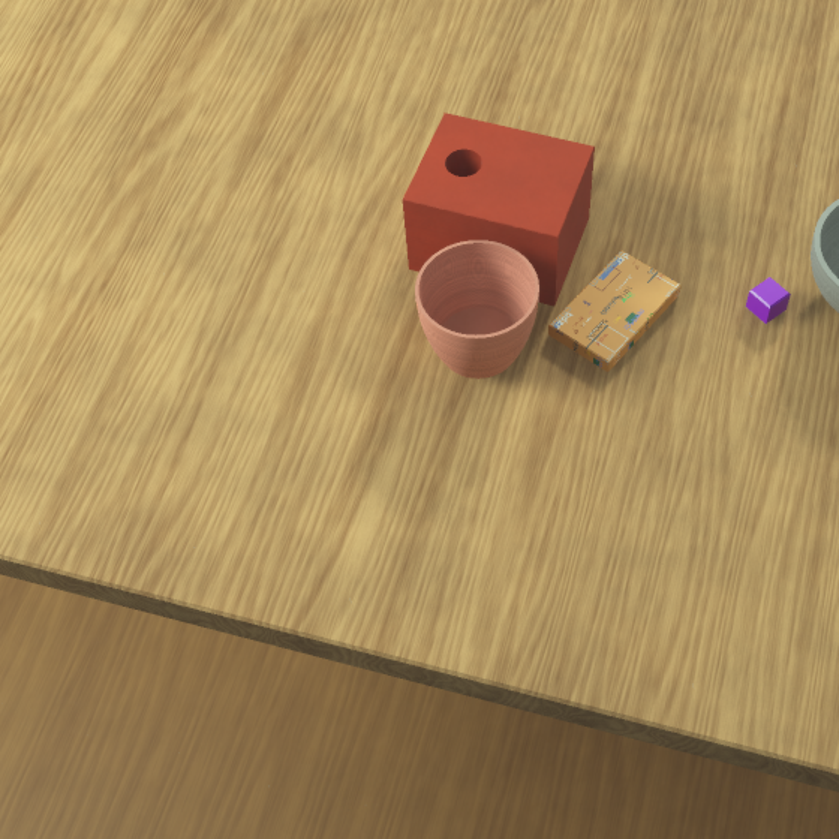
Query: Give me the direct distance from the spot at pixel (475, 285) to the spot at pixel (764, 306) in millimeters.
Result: roughly 185 mm
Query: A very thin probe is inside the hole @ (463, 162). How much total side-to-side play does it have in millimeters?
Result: roughly 24 mm
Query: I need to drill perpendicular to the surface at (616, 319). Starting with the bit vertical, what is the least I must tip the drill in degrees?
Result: roughly 0°
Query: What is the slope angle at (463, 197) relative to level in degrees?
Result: roughly 0°
